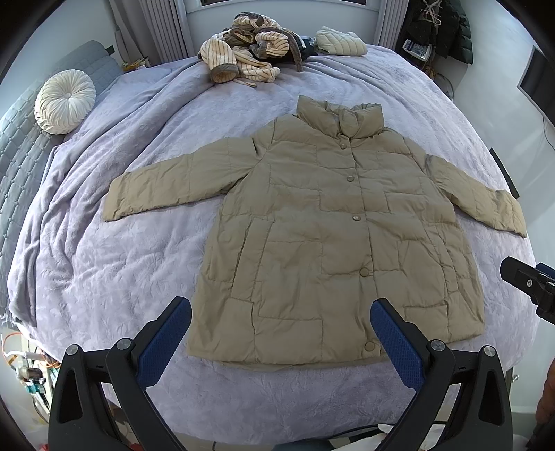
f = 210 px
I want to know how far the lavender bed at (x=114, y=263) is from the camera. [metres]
The camera is 0.374 metres from the lavender bed at (x=114, y=263).
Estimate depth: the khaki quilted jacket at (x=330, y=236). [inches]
It's about 14.1 inches away.
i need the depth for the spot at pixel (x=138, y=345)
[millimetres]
The spot at pixel (x=138, y=345) sits about 66 millimetres away.
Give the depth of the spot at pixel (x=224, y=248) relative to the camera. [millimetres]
The depth is 348 millimetres.
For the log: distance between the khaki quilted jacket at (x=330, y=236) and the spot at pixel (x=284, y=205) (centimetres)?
I get 10.1 centimetres.
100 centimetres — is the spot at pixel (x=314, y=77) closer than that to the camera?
yes
